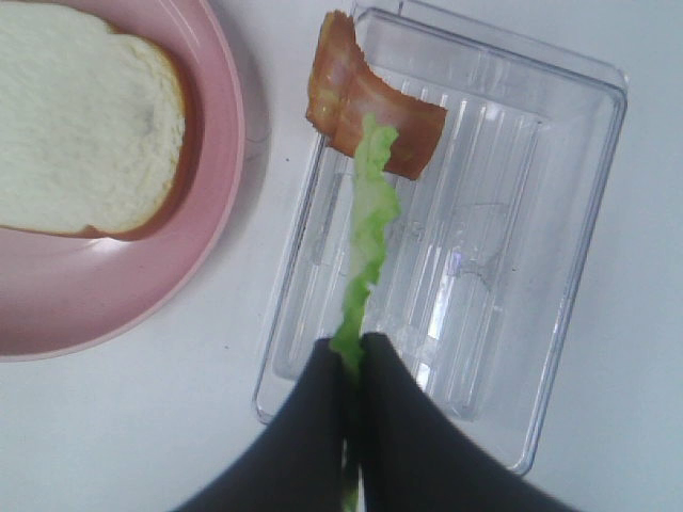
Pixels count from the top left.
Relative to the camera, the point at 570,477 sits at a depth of 310 mm.
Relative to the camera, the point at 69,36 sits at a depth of 238 mm.
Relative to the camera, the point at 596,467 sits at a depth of 311 mm.
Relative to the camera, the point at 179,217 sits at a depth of 267 mm.
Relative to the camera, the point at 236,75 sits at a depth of 243 mm.
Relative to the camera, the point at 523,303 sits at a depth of 301 mm.
